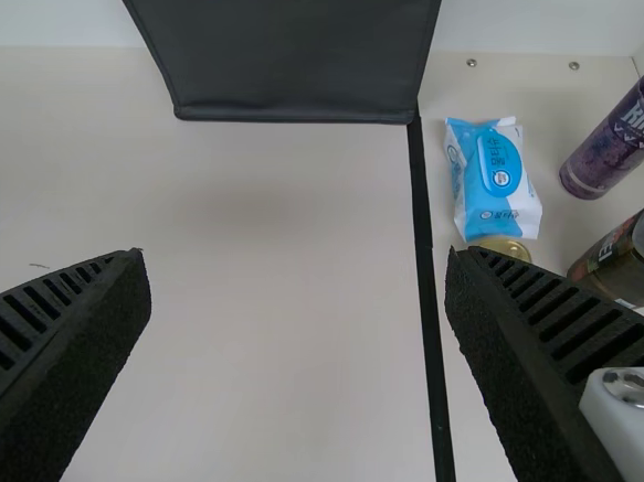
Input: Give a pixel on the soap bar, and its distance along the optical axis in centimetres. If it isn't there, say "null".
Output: null
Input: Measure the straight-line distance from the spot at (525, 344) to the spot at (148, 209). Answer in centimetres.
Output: About 47.8 centimeters.
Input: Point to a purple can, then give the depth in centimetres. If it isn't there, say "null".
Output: (621, 138), 40.3 centimeters
